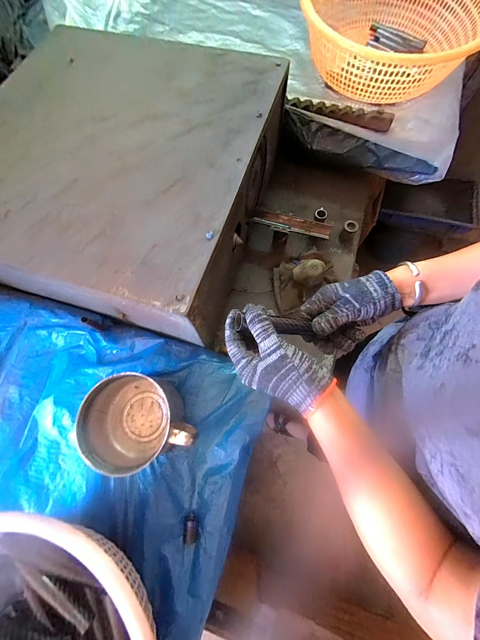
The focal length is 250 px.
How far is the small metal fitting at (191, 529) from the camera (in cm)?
39.9
